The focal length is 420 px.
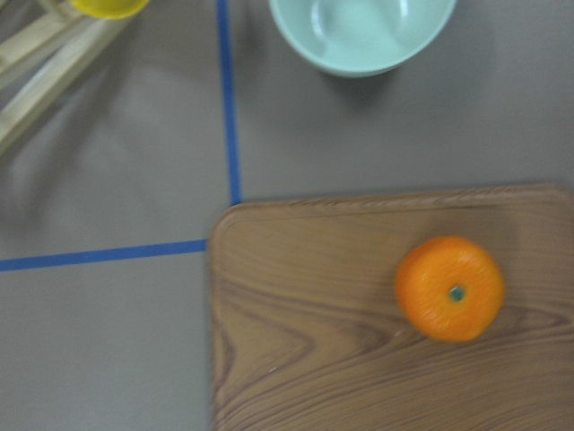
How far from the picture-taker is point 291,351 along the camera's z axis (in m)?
0.335

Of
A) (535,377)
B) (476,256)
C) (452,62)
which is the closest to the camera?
(476,256)

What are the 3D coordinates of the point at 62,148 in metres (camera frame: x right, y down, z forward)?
(-0.199, -0.061, 0.368)

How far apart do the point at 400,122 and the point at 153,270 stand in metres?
0.242

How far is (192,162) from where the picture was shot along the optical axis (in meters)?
0.358

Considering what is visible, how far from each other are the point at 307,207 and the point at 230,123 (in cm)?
9.9

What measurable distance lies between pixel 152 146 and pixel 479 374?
323mm

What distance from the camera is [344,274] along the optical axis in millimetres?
334

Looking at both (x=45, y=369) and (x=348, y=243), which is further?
(x=45, y=369)

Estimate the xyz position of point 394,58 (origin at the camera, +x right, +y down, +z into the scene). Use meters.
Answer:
(0.082, -0.122, 0.320)

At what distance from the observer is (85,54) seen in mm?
348

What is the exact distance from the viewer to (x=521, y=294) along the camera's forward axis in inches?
12.54

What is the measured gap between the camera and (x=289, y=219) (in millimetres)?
338

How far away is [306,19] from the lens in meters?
0.338

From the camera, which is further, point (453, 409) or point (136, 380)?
point (136, 380)

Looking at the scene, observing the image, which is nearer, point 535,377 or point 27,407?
point 535,377

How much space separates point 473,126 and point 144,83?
0.923 feet

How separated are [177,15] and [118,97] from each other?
8.8 centimetres

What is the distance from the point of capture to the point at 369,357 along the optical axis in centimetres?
33.1

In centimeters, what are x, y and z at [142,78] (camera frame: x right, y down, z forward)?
(-12.7, -12.2, 36.5)

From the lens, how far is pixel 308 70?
0.353m

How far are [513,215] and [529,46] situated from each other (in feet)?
0.464

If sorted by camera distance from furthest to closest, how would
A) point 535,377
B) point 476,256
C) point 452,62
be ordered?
point 452,62 > point 535,377 > point 476,256
